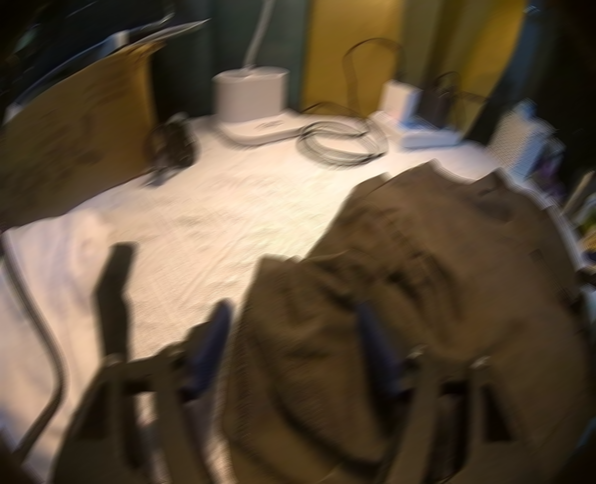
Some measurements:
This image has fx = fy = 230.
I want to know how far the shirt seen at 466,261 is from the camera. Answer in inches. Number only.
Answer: 6.2
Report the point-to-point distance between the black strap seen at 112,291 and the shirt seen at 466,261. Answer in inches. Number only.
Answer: 10.4
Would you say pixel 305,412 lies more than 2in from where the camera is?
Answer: Yep.
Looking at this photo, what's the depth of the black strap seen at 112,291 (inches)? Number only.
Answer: 4.2
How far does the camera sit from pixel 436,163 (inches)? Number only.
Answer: 10.4
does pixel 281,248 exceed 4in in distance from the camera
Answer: Yep.
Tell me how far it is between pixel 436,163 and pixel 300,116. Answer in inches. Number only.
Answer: 8.2
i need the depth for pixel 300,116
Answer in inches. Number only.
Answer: 11.8
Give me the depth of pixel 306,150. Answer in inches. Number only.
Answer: 8.9
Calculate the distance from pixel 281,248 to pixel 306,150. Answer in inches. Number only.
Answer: 5.1
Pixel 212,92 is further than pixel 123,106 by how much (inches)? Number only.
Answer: 4.6
